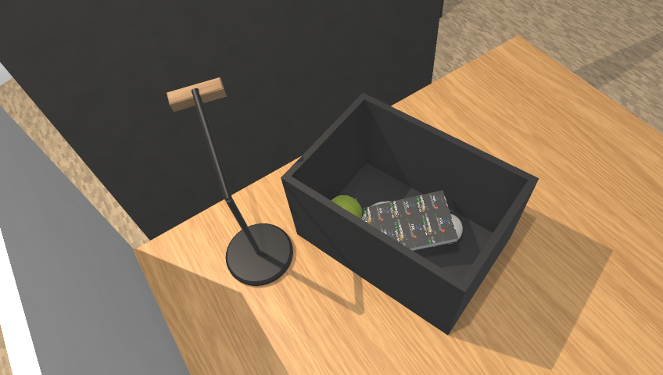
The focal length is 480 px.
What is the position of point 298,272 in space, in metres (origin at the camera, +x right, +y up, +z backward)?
(-0.070, -0.180, -1.025)

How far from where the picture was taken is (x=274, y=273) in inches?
39.66

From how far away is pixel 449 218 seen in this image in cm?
97.3

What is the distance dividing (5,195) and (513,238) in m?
0.901

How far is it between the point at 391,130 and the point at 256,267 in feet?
1.323

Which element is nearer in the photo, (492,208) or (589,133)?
(492,208)

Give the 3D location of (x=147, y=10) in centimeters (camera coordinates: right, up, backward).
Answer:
(-40.9, 39.3, -107.5)

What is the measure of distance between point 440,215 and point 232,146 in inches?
31.00

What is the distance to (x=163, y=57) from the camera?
1176 millimetres

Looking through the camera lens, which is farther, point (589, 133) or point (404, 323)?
point (589, 133)

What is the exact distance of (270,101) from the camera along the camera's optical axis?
148.9 centimetres

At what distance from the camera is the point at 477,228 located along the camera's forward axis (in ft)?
3.429

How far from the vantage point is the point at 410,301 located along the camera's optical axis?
921mm

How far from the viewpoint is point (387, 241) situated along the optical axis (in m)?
0.803

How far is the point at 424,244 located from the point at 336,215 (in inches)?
8.30

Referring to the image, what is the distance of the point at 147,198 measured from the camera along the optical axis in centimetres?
147.6

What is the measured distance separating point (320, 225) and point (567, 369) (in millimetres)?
519

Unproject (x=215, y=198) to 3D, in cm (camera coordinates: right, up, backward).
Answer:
(-39.9, -3.9, -166.1)

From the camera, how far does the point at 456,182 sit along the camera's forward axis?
3.243ft

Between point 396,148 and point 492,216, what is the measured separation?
0.795 ft

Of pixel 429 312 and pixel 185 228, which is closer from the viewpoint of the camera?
pixel 429 312
